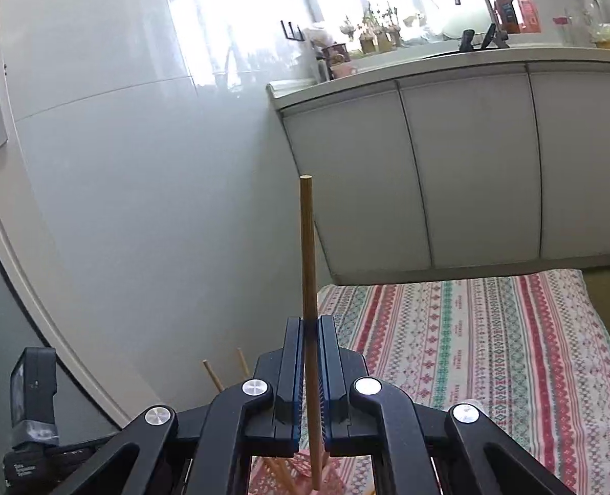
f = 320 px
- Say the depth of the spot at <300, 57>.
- 46.0 in.
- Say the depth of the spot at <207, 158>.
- 28.1 in.
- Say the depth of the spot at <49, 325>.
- 10.8 in.
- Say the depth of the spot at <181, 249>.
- 25.1 in.
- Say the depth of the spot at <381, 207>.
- 40.9 in.
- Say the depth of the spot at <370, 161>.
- 38.3 in.
